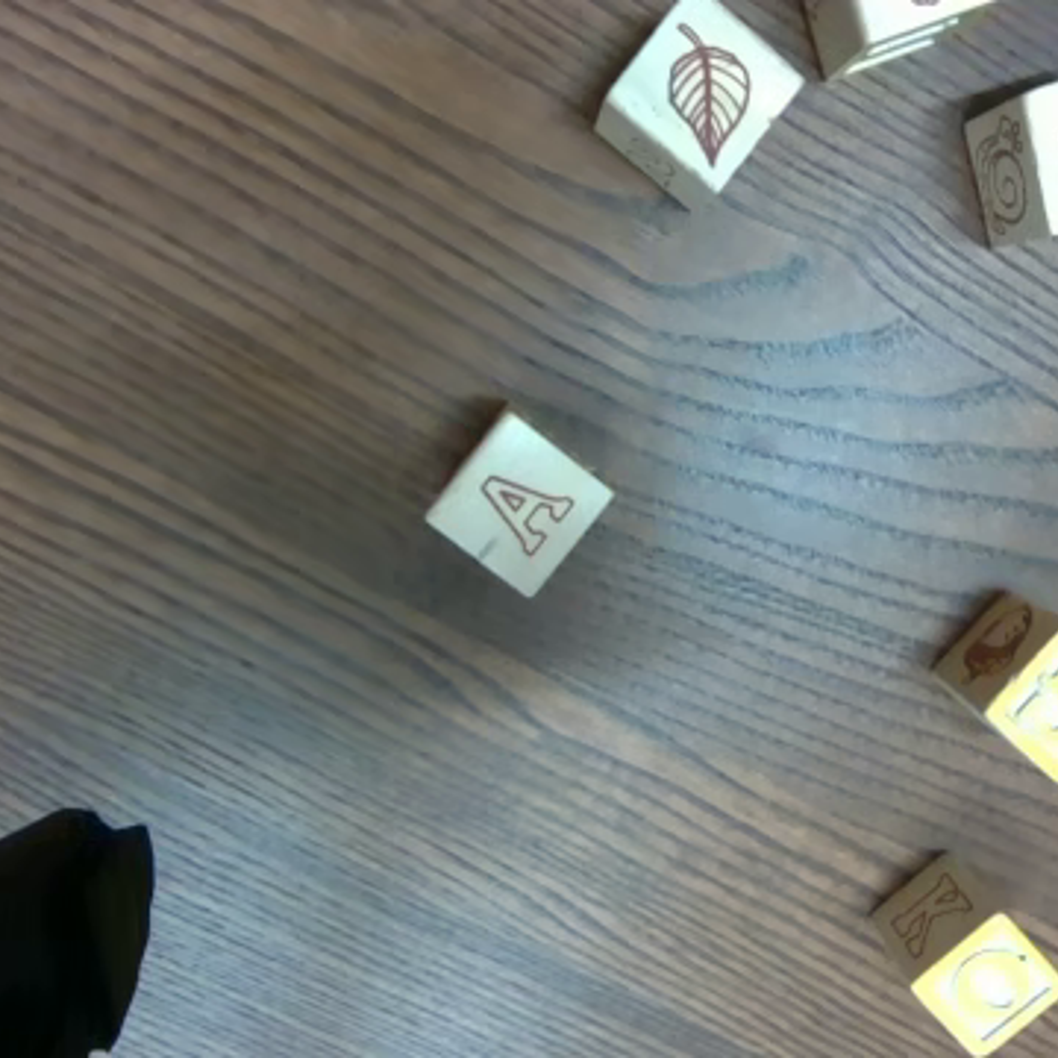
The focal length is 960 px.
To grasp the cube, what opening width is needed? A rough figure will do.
31 millimetres.
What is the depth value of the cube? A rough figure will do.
207 millimetres.
